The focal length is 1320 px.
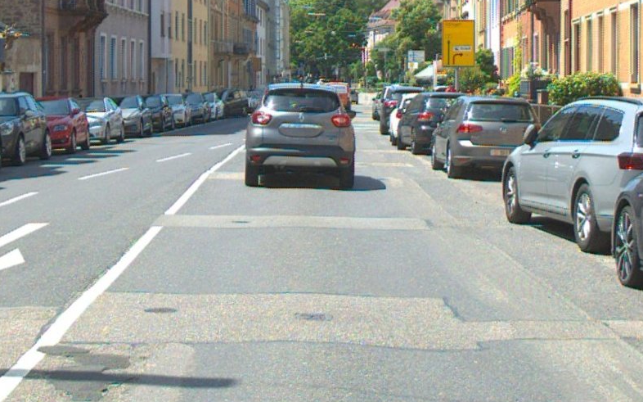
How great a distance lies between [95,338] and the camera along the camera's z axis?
797 centimetres

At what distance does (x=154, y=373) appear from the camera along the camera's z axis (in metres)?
7.05

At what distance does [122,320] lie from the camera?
8592 mm

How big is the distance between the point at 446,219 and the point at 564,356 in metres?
7.72

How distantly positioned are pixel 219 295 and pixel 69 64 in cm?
4385

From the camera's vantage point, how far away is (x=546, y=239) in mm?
13538

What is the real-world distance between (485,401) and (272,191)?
1254cm

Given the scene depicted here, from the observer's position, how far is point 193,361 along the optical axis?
740 centimetres

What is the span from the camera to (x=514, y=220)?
1539 cm

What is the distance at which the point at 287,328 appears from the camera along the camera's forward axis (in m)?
8.26

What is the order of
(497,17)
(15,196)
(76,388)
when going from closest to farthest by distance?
(76,388), (15,196), (497,17)

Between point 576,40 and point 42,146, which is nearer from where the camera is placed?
point 42,146

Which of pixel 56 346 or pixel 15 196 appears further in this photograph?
pixel 15 196

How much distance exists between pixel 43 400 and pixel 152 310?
2.62m

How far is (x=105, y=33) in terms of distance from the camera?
194 ft

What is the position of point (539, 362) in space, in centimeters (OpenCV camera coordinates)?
(122, 85, 747)

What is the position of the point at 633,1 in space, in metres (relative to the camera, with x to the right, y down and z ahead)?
(7.84, -4.77, 32.94)

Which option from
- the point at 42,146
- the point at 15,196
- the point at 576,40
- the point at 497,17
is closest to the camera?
the point at 15,196

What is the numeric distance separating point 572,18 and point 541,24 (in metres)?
9.51

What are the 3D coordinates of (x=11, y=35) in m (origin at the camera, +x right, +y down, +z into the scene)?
(-10.43, -5.28, 44.02)

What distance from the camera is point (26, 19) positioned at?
47519 mm

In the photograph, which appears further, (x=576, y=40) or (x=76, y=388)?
(x=576, y=40)

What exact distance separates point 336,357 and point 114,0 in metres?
55.7
